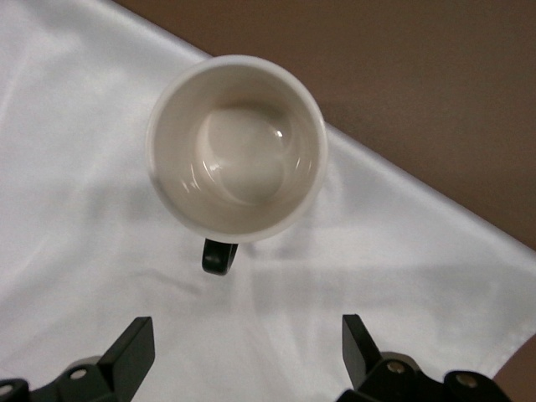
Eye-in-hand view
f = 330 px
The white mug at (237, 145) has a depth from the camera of 24.5 cm.
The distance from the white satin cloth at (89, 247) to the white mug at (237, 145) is 14.4 cm.
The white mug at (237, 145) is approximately 12.6 cm in width.
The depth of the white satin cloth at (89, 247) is 25.6 cm.
